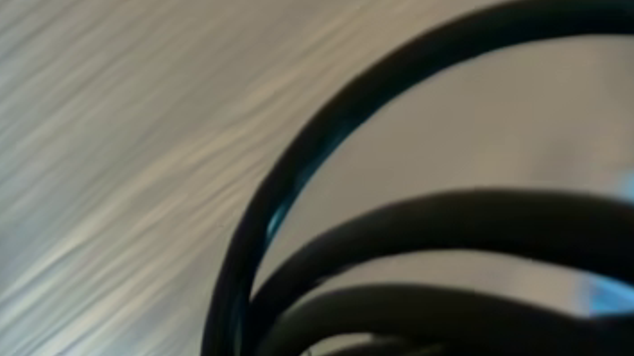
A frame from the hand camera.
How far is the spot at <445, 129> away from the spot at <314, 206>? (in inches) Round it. Around 6 inches, point to point.
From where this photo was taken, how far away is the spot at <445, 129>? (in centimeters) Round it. 49 centimeters from the camera.
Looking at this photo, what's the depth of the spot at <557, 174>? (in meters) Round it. Its depth is about 0.64 meters.
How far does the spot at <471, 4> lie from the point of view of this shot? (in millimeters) I'd estimate 524 millimeters.
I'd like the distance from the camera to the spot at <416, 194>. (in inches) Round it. 18 inches, roughly.
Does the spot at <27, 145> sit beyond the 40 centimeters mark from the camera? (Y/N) N.
